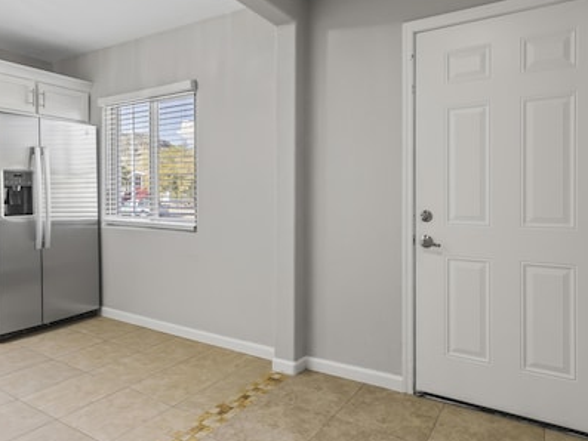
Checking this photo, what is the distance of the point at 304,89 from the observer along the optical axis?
2725 mm

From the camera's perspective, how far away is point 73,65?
4.15m

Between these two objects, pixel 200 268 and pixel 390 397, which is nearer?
pixel 390 397

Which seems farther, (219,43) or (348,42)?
(219,43)

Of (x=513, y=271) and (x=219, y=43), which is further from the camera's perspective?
(x=219, y=43)

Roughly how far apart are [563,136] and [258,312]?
7.21ft

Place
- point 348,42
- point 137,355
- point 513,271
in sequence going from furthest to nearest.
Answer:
point 137,355 → point 348,42 → point 513,271

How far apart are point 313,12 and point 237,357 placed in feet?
8.08

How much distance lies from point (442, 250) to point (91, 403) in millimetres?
2150

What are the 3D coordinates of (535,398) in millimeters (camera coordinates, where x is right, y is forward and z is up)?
(1204, 2145, -885)

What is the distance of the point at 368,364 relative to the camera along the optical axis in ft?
8.63

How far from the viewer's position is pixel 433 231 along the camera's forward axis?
93.1 inches

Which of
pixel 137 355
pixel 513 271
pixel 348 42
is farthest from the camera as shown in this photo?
pixel 137 355

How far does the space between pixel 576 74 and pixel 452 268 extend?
44.1 inches

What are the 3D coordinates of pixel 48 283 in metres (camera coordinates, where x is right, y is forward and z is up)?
(-2.11, 3.62, -0.53)

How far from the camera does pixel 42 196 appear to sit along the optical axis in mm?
3520

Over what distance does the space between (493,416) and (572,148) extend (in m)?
1.41

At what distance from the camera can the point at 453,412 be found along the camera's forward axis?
7.51ft

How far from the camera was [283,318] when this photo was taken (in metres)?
2.81

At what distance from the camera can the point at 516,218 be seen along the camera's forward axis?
2.13 m

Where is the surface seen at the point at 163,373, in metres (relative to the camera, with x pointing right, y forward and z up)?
(-0.86, 2.81, -1.00)

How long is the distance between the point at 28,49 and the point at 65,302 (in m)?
2.41

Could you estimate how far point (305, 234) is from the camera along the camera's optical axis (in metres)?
2.81
